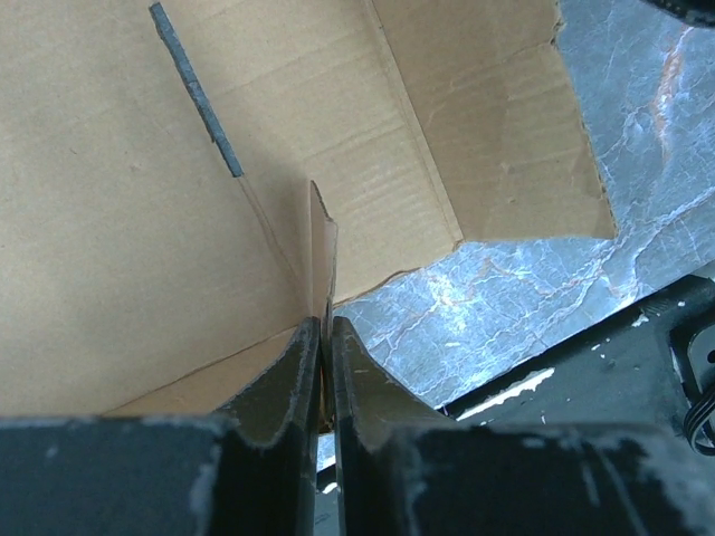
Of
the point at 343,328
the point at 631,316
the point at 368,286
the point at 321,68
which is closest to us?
the point at 343,328

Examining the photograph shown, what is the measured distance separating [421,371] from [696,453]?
14.0 centimetres

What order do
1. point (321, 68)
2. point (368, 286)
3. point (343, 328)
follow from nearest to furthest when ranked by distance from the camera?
point (343, 328)
point (321, 68)
point (368, 286)

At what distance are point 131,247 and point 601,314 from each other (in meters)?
0.189

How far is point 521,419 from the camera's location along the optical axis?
213 mm

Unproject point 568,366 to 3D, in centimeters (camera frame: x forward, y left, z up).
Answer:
(21.1, -9.0, -4.2)

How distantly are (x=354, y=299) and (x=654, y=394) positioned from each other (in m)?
0.145

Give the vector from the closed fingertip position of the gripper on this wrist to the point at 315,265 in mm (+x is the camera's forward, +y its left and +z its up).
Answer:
(29, 6, 20)

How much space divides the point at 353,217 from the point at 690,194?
13.7 centimetres

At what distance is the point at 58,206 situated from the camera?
0.524 ft

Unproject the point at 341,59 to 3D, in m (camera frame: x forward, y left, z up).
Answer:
(0.165, 0.006, 0.071)

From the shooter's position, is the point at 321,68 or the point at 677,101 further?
the point at 677,101

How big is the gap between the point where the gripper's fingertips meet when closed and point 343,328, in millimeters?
19

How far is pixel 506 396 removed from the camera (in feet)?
0.686

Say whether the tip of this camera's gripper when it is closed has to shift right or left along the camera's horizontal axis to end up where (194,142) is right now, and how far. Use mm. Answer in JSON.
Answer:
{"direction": "left", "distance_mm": 46}

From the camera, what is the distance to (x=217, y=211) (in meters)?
0.169

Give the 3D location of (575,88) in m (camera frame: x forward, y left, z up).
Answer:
(0.181, -0.080, 0.066)

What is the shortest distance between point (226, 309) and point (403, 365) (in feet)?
0.244

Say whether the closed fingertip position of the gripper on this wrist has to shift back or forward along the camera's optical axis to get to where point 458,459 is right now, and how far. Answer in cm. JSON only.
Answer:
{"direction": "back", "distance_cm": 11.7}

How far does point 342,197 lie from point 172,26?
0.079 m

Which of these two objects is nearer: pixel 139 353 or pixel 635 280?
pixel 139 353

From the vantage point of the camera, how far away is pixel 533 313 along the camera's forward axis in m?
0.201

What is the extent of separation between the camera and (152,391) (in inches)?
7.12

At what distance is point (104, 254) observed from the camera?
0.166m

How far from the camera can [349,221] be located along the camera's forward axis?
0.587 feet

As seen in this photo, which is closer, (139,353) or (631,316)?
(139,353)

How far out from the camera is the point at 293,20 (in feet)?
0.521
